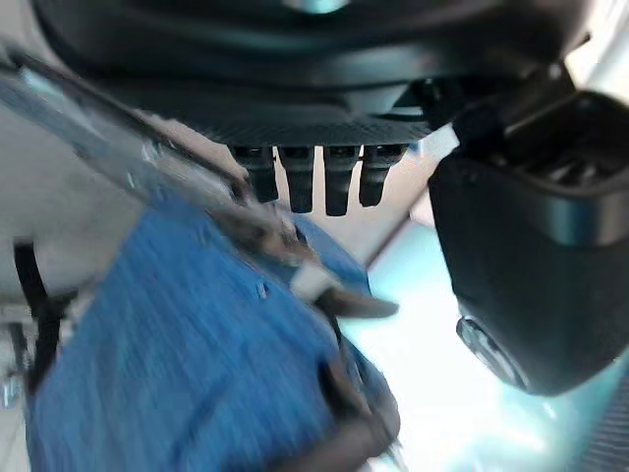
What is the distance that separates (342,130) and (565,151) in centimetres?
4.5

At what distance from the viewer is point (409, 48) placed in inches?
1.85

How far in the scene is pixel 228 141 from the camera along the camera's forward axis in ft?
0.257

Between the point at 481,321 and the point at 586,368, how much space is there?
2.3cm

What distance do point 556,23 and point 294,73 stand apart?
40mm

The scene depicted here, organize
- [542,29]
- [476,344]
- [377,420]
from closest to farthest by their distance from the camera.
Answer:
[542,29] → [476,344] → [377,420]

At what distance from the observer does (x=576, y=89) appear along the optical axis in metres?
0.049

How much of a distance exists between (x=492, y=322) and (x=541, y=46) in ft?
0.200

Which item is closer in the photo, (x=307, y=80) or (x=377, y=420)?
(x=307, y=80)

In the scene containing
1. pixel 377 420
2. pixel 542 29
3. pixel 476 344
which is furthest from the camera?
pixel 377 420

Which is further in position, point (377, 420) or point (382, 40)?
point (377, 420)

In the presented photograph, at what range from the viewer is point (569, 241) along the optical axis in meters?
0.050

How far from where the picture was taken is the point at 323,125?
69 millimetres

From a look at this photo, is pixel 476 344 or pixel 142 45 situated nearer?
pixel 142 45

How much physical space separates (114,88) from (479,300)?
0.302ft

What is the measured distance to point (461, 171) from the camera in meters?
0.065

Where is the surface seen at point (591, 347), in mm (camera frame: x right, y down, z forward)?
(55, 21, 62)

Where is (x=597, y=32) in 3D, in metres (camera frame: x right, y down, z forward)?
(0.336, -0.265, 0.364)

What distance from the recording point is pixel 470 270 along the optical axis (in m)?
0.076

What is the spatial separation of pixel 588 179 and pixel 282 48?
52mm

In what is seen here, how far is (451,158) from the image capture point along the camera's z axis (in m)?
0.066

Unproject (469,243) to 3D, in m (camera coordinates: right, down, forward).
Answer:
(0.034, -0.001, 0.072)

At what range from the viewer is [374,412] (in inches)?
9.00
